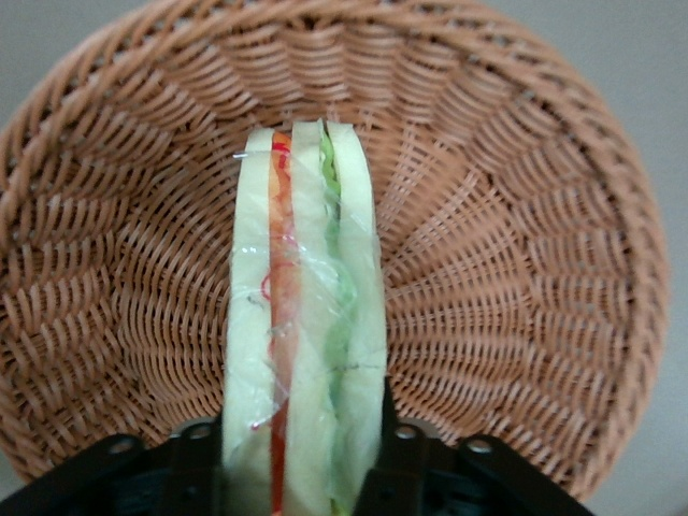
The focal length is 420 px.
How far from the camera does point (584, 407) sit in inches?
7.81

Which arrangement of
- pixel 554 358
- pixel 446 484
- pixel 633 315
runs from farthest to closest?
1. pixel 554 358
2. pixel 633 315
3. pixel 446 484

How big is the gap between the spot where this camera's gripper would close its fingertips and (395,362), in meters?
0.08

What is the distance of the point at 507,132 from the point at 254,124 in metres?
0.11

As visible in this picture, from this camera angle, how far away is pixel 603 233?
17.4cm

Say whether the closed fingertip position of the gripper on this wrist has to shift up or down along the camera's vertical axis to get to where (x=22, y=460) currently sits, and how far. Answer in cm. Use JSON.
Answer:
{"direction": "down", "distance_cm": 3.6}

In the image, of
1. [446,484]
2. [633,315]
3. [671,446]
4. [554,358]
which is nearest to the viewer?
[446,484]

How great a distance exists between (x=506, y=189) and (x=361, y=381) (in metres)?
0.12

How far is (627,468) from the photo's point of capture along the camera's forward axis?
261 mm

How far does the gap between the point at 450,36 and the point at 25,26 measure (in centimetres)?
18.7

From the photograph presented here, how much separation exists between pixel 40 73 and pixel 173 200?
8.2 centimetres

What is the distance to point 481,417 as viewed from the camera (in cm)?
23.0

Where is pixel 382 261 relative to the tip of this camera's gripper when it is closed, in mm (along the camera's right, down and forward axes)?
(30, -53, 52)

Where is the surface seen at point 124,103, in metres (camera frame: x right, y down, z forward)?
(-0.085, -0.061, 0.158)

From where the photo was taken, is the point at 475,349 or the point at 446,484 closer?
the point at 446,484

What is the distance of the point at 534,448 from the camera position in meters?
0.21

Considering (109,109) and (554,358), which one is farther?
(554,358)

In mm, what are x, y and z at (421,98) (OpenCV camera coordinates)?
(32, -70, 175)

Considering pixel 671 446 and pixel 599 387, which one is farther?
pixel 671 446

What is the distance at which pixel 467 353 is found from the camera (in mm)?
226

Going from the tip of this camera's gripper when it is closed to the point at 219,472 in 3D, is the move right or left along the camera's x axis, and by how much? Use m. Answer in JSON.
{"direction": "left", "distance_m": 0.018}

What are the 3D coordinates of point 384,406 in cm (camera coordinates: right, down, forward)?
(1.2, 4.5, 13.1)

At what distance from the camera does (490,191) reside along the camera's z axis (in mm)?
201

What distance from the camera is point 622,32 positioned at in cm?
19.3

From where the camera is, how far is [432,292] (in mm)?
219

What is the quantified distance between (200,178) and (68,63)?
68mm

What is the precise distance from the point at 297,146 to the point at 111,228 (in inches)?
4.35
